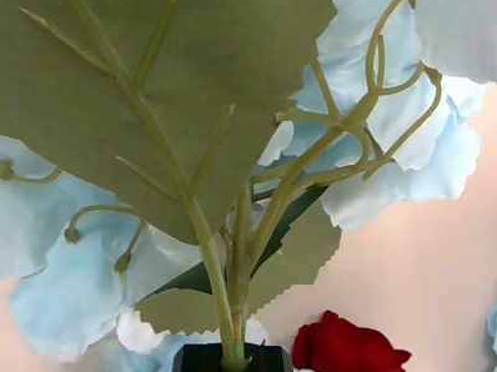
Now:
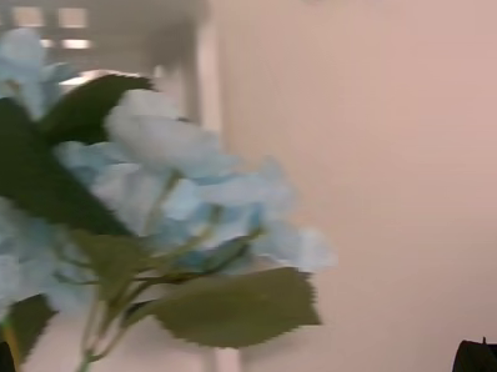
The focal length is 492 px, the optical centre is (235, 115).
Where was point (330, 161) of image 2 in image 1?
out of view
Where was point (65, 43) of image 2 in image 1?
out of view
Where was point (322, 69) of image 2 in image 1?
out of view
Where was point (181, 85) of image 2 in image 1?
out of view
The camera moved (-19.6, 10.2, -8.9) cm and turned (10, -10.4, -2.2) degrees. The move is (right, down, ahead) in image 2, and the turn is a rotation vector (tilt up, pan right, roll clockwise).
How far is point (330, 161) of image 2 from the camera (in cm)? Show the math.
In image 1: out of view, so can't triangulate
Estimated depth ≈ 35.5 cm
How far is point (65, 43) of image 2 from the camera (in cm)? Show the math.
In image 1: out of view, so can't triangulate
Estimated depth ≈ 30.9 cm
